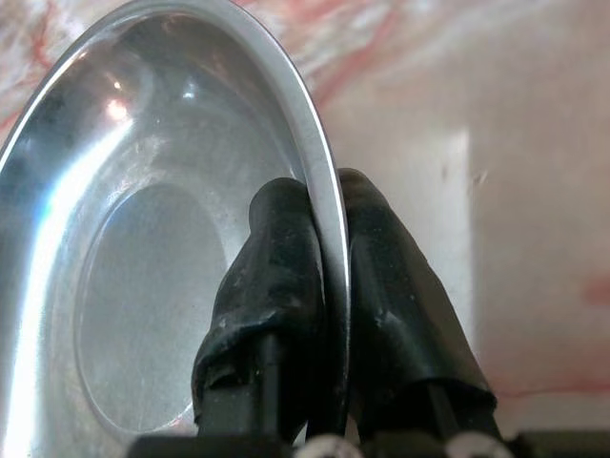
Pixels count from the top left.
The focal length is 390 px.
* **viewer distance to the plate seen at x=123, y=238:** 15.2 centimetres
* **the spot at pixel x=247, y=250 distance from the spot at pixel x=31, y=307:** 15.4 centimetres
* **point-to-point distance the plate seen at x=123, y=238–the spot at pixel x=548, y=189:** 15.2 centimetres
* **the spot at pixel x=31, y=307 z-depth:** 16.7 centimetres
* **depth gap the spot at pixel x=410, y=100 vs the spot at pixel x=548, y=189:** 3.2 centimetres
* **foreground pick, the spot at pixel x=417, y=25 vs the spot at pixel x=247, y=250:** the spot at pixel x=247, y=250
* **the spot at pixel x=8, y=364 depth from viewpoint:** 15.8 centimetres
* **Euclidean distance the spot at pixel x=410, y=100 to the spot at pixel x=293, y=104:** 8.8 centimetres
